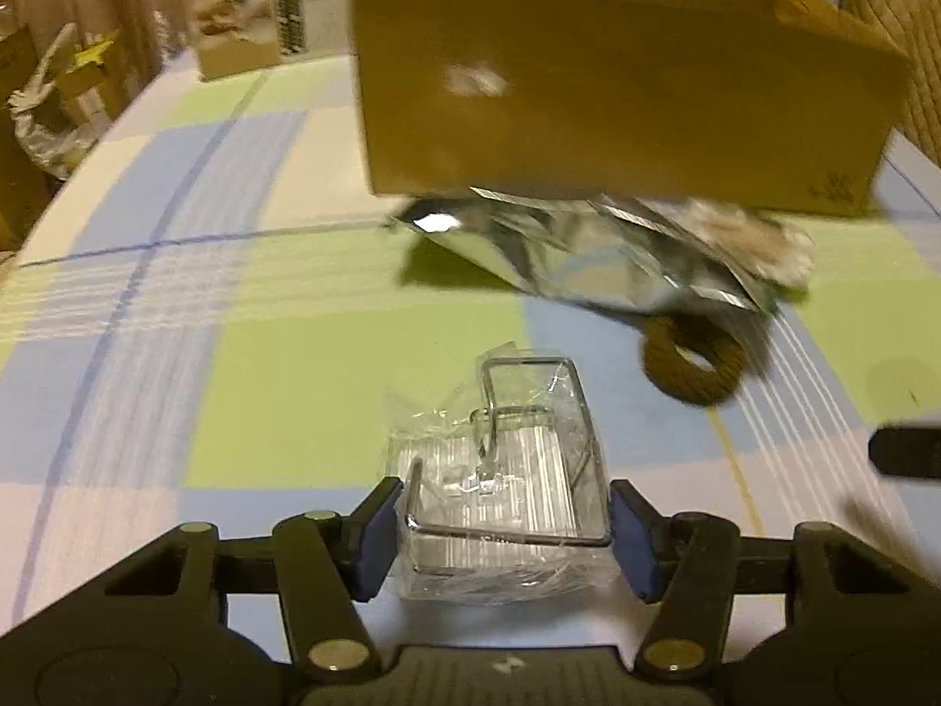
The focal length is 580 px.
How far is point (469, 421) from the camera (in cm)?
16.7
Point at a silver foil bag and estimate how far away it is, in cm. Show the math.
Location: (614, 253)
Opposite edges: (421, 233), (745, 267)
Span in the image = √((745 - 421)² + (267 - 233)²) = 326 px
True span ≈ 14.4 cm
Depth = focal length · true span / span in the image = 580 · 14.4 / 326 = 25.6 cm
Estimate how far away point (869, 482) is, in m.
0.20
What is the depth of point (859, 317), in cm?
27.5
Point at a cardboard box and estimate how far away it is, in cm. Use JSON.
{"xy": [584, 70], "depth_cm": 27.2}
